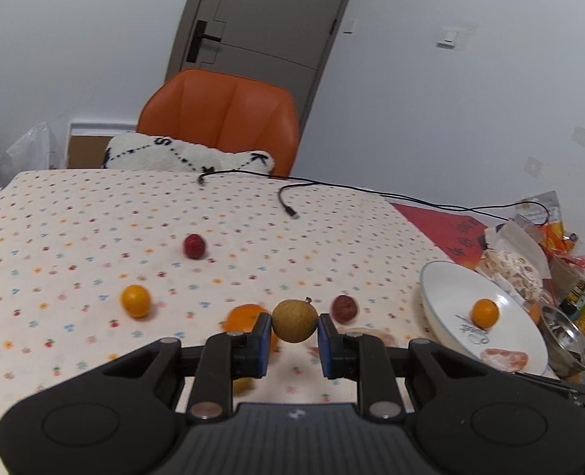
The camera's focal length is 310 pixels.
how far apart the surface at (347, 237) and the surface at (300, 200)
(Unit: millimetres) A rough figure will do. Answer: 115
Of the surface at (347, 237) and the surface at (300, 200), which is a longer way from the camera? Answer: surface at (300, 200)
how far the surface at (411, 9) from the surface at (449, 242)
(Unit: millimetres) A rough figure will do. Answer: 1206
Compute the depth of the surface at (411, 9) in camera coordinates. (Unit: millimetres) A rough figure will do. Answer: 1053
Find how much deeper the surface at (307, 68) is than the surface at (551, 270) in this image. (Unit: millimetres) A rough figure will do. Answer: 1162
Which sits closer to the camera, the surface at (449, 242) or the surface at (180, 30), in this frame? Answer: surface at (449, 242)
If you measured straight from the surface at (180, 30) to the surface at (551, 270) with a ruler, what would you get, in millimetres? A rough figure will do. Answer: 1749
